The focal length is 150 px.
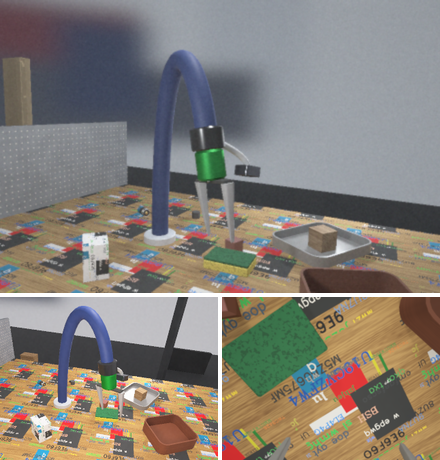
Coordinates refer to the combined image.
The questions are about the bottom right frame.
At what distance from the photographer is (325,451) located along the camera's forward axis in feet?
0.847

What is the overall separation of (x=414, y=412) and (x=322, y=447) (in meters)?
0.171

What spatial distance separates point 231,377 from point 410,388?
27.7cm

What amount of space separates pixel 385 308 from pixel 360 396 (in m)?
0.140

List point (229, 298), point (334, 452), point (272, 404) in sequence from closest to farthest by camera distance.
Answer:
point (229, 298), point (272, 404), point (334, 452)

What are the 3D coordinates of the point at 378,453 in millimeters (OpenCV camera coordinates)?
(87, 137, 271)

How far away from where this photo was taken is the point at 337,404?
24.3cm

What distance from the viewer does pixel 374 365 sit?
236 millimetres

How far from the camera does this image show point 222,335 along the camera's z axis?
20.6cm

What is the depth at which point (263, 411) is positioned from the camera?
232mm

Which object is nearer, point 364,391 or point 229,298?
point 229,298

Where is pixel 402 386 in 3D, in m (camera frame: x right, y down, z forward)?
(0.120, 0.014, 0.249)

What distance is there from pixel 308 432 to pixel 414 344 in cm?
22.2

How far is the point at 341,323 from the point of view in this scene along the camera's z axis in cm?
21.8

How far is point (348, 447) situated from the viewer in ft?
0.859

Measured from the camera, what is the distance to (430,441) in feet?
0.915

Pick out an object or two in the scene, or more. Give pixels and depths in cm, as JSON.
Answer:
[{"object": "sponge", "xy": [274, 348], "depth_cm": 19.0}]
